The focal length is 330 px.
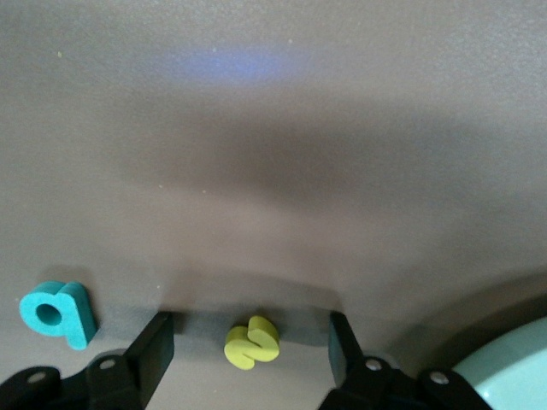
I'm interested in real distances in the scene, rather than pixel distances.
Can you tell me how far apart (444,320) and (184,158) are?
0.132 meters

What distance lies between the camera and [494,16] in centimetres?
10.0

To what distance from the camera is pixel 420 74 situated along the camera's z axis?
10.7 centimetres

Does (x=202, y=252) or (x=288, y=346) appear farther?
(x=288, y=346)

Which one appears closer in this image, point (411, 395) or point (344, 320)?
point (411, 395)

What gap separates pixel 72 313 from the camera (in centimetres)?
13.7

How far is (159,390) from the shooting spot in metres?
0.168

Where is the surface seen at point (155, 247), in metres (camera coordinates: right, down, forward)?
(-0.048, 0.017, 0.133)

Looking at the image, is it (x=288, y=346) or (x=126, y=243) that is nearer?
(x=126, y=243)

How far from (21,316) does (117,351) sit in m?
0.045

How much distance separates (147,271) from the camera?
0.453 ft

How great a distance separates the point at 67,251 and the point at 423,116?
0.478 ft

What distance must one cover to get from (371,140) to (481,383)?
100 mm

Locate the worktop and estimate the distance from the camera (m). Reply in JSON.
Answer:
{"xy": [283, 128], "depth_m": 0.114}

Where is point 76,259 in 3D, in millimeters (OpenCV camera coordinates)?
(-82, 22, 136)

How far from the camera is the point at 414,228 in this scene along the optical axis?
0.426 ft

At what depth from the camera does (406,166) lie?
0.393 feet

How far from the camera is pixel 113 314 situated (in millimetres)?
148
